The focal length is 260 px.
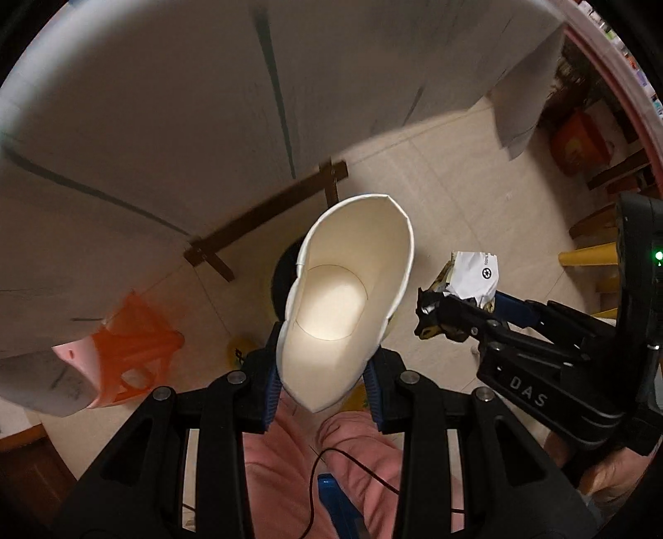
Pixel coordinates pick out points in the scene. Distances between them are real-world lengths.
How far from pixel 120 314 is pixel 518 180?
1.65 meters

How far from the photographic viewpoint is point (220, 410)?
6.2cm

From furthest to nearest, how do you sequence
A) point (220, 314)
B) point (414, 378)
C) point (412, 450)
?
1. point (220, 314)
2. point (414, 378)
3. point (412, 450)

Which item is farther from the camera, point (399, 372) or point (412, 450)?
point (399, 372)

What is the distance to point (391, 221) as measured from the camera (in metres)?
0.11

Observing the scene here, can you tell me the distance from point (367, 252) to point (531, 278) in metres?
1.03

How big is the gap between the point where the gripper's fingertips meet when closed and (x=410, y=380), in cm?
6.1

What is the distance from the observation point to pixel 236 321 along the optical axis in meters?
0.72

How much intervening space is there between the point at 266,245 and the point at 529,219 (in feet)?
3.41

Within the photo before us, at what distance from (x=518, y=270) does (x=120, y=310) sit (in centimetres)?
147.5

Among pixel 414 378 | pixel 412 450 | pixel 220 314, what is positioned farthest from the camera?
pixel 220 314

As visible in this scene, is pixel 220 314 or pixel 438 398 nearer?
pixel 438 398

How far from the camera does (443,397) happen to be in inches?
2.76

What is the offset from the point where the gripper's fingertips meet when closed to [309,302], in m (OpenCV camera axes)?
(-0.009, -0.013, 0.008)

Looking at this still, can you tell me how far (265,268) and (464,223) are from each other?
67.1 centimetres

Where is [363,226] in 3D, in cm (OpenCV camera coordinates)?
(1.8, -1.7, 11.9)

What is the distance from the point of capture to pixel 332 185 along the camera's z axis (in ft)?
2.05

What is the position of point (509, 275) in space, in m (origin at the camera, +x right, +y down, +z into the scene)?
(0.682, 0.047, 0.768)

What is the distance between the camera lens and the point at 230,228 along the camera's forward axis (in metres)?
0.59

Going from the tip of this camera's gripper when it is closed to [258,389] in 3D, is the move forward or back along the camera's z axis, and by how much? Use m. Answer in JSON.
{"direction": "back", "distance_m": 0.054}

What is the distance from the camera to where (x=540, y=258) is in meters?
0.79

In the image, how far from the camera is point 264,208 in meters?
0.60

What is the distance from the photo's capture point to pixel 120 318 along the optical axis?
671 millimetres

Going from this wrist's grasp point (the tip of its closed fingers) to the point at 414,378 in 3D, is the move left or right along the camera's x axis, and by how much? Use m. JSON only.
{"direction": "right", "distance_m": 0.031}

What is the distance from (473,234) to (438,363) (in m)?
0.45

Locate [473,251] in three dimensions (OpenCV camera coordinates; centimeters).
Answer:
(50.4, -3.9, 76.7)

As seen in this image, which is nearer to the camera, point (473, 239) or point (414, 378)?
point (414, 378)
